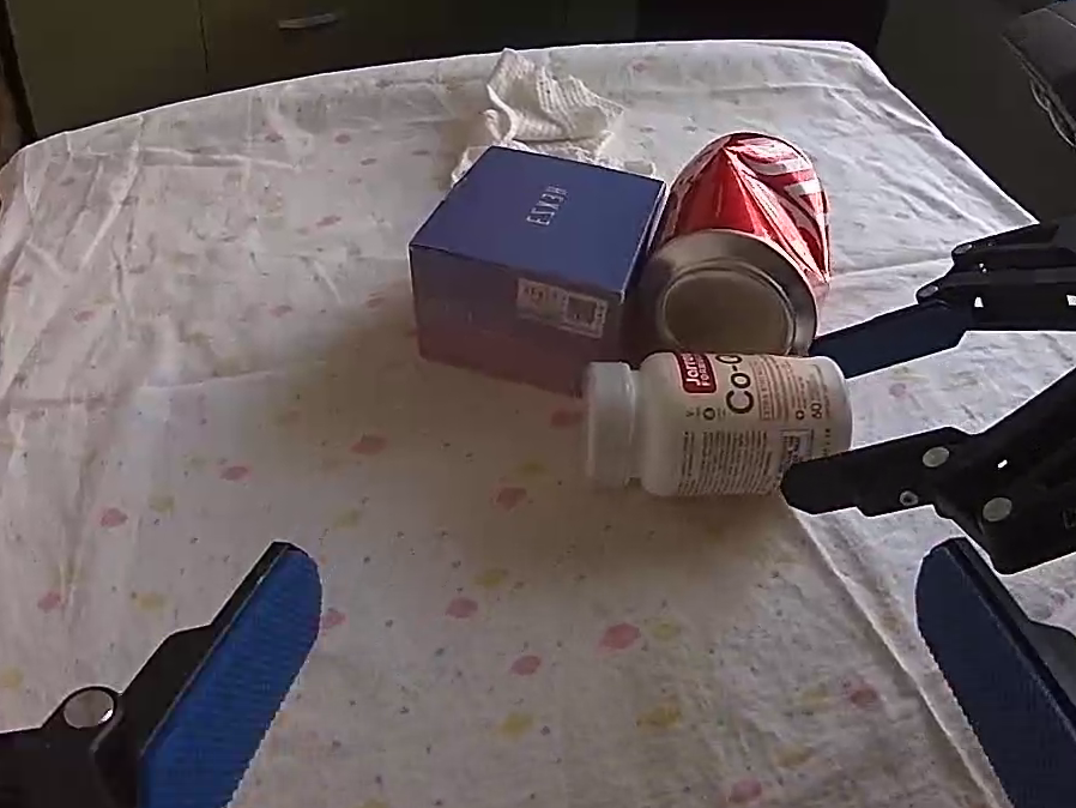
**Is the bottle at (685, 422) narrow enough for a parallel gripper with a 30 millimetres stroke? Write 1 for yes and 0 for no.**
0

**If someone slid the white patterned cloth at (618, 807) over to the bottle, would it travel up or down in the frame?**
up

